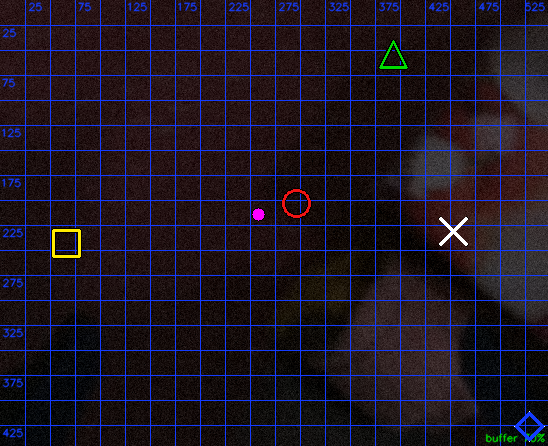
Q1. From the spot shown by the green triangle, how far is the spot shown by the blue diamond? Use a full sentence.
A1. As the crow flies, the spot shown by the green triangle to the spot shown by the blue diamond is 15.8 cm.

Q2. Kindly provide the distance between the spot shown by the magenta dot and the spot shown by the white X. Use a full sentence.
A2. The spot shown by the white X lies at a distance from the spot shown by the magenta dot of about 9.7 cm.

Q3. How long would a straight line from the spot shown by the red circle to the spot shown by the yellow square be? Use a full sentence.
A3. The real-world distance between the spot shown by the red circle and the spot shown by the yellow square is approximately 12.0 cm.

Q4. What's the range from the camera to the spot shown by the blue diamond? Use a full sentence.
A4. The camera is separated from the spot shown by the blue diamond by 7.4 cm.

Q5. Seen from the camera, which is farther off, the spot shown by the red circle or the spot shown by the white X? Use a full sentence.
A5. Looking at the spot shown by the red circle and the spot shown by the white X, the one further back is the spot shown by the red circle.

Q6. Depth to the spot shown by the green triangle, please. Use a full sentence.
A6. The distance from the camera to the spot shown by the green triangle is 18.9 cm.

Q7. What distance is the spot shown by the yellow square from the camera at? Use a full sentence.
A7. By my estimate, the spot shown by the yellow square is 23.0 cm from the camera.

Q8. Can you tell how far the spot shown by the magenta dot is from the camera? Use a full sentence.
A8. The range from the camera to the spot shown by the magenta dot is 20.8 cm.

